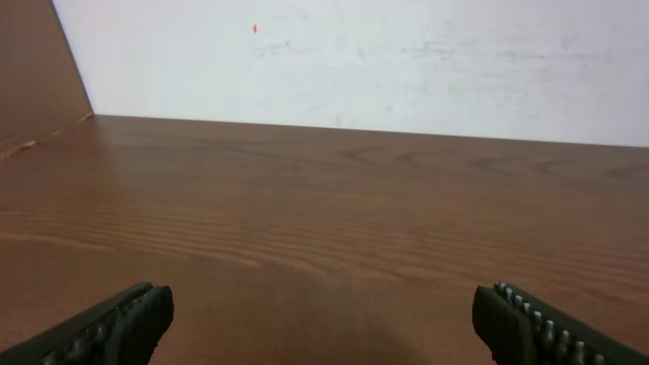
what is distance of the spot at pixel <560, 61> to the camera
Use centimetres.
The camera is 51.1 cm from the spot at pixel <560, 61>.
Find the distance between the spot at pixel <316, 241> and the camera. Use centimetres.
36.0 cm or so.
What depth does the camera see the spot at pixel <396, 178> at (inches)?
Roughly 18.6 in from the viewpoint.
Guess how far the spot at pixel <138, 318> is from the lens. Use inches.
3.3 in, roughly.
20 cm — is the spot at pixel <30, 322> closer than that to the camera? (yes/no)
No.
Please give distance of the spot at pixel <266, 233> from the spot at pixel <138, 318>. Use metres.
They're about 0.290 m apart.
